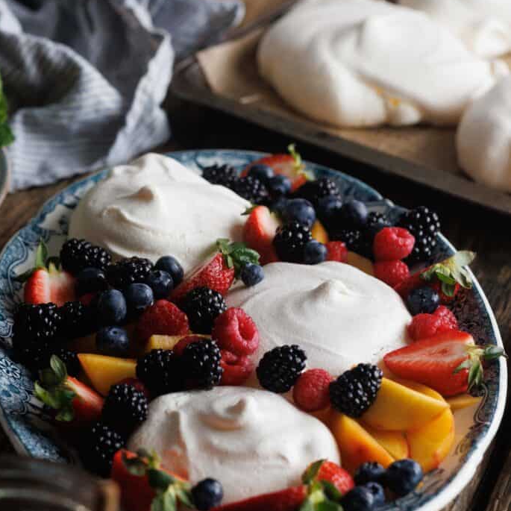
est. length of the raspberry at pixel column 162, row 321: 24 mm
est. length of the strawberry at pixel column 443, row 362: 54 mm
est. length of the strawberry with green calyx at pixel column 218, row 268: 46 mm
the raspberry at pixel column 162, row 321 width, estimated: 16 mm
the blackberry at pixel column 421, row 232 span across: 22 mm
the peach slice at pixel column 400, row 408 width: 21 mm
